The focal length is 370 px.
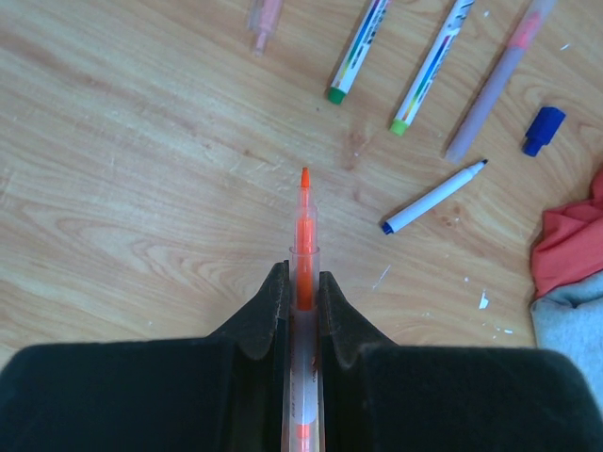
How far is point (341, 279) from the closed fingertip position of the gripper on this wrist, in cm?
11.8

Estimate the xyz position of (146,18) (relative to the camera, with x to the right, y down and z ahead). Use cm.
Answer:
(-8.7, -11.4, 19.6)

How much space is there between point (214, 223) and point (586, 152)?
0.276 m

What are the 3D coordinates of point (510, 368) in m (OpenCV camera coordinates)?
(0.018, 0.012, 0.033)

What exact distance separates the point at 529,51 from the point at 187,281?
27.4cm

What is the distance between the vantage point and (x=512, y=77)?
244 mm

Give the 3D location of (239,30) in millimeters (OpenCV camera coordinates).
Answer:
(-38, -112, 206)

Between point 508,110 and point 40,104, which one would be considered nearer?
point 40,104

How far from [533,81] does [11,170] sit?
33.1cm

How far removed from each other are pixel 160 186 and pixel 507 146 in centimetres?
23.5

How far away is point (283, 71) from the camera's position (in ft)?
0.710

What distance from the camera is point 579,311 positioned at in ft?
0.892

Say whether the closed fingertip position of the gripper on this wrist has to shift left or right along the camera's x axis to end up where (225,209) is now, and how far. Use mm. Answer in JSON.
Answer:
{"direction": "left", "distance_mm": 51}

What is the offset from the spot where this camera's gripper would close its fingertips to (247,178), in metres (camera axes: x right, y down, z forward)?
(-0.037, -0.050, 0.081)

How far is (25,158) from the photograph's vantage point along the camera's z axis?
20.4cm

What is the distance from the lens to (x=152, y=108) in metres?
0.209

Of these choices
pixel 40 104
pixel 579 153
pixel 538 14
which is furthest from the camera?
pixel 579 153

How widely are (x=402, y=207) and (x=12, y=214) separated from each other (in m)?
0.242

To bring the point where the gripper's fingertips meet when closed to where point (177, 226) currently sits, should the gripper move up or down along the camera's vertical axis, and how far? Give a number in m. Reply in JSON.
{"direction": "up", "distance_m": 0.020}

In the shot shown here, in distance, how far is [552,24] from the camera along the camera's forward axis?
23.9 cm

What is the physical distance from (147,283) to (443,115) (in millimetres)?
224

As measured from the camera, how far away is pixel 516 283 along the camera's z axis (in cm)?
29.5

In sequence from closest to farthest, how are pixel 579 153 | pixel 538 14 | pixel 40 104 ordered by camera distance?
pixel 40 104
pixel 538 14
pixel 579 153

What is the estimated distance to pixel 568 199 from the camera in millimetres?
281

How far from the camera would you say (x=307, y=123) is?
0.228 metres

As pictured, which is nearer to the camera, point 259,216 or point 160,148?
point 160,148

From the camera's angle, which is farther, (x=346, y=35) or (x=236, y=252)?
(x=236, y=252)
